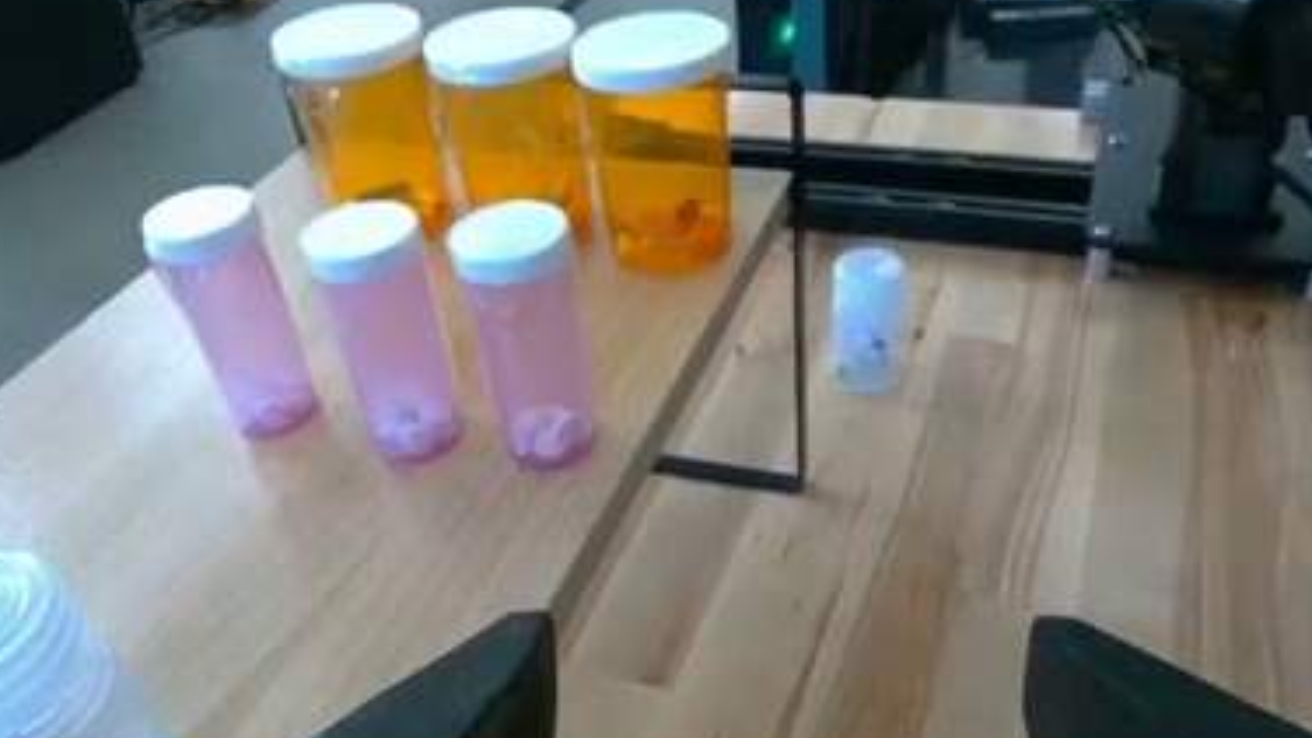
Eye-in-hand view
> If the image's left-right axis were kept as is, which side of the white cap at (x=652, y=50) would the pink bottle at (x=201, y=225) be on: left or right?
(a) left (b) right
(a)
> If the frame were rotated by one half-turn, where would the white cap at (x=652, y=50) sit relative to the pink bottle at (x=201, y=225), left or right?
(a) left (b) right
(a)
